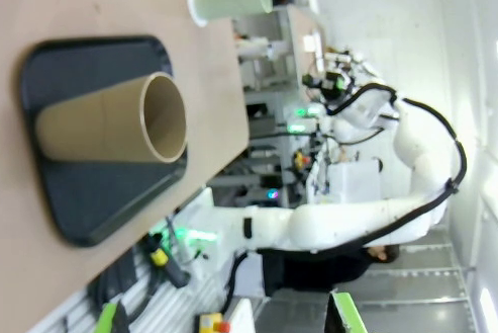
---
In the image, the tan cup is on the left.
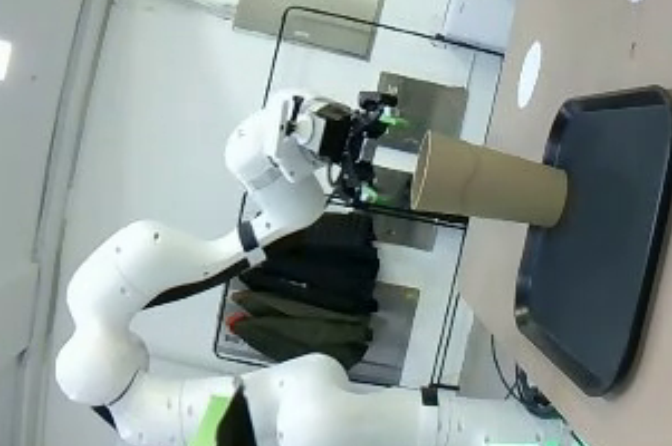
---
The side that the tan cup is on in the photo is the right.
